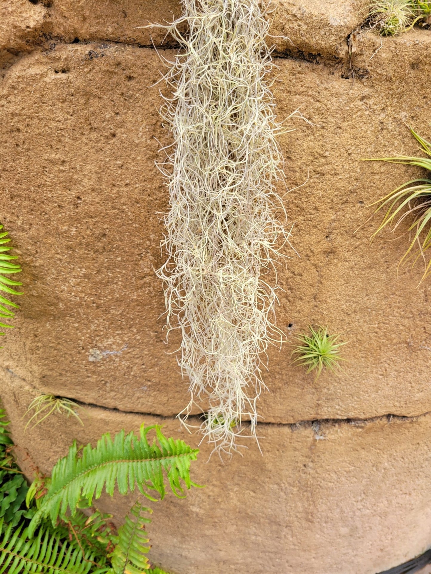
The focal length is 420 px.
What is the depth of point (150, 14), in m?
0.490
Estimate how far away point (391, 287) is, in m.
0.649
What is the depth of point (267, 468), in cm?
74.5
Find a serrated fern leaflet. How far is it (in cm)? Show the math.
Location: (116, 471)
Opposite edges: (41, 499), (196, 449)
Size in the image = √((196 − 41)² + (499 − 449)²) = 163 px
Actual size ≈ 23.6 cm
Distance from the camera = focal length × actual size ÷ size in the image = 420 × 23.6 ÷ 163 = 60.8 cm
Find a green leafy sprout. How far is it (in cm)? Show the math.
Location: (50, 407)
Opposite edges: (26, 412), (79, 406)
Size in the image = √((79 − 26)² + (412 − 406)²) = 53 px
Actual size ≈ 9.0 cm
Distance from the camera = focal length × actual size ÷ size in the image = 420 × 9.0 ÷ 53 = 71.3 cm
